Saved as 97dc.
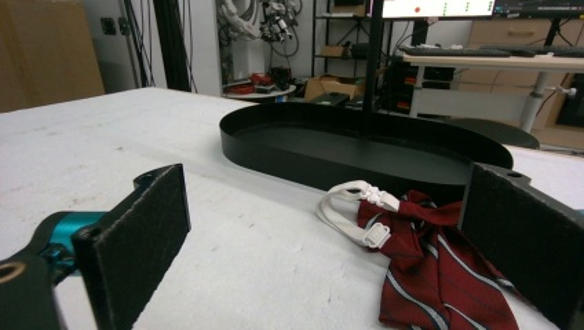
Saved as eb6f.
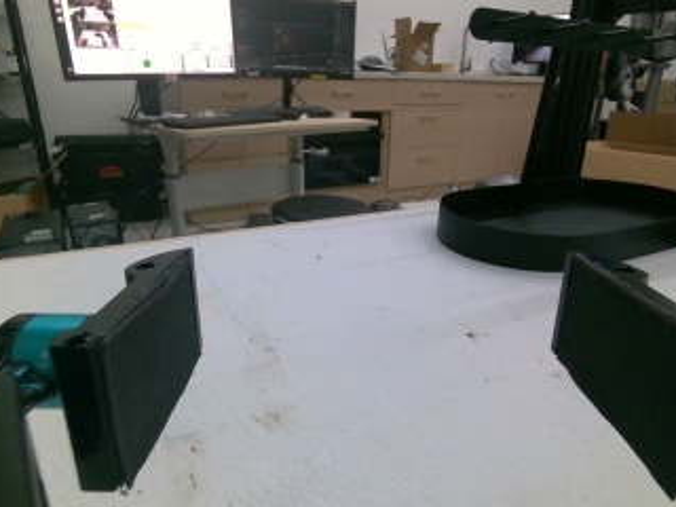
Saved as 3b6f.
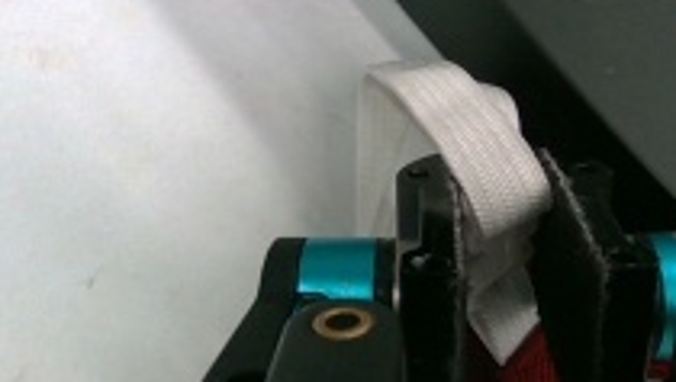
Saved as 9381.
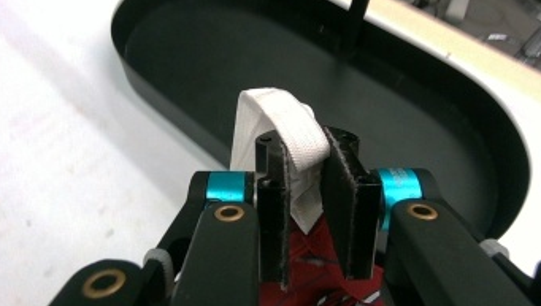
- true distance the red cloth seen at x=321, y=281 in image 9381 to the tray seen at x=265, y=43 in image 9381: 0.19 m.
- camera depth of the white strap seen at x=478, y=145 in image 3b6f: 0.09 m.
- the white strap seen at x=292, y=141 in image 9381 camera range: 0.09 m.
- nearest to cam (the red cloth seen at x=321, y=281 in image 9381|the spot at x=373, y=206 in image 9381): The spot at x=373, y=206 in image 9381.
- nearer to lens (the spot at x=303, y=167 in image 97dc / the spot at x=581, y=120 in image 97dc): The spot at x=303, y=167 in image 97dc.
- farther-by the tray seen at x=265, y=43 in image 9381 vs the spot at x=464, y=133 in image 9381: 0.04 m.
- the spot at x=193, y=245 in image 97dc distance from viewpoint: 0.19 m.
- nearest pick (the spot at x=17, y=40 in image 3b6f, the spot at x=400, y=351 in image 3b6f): The spot at x=400, y=351 in image 3b6f.
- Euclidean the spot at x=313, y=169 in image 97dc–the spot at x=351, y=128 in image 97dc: 0.16 m.
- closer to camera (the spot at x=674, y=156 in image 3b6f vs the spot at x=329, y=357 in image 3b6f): The spot at x=329, y=357 in image 3b6f.
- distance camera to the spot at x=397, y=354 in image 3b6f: 0.06 m.
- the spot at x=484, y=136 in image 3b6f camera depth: 0.09 m.
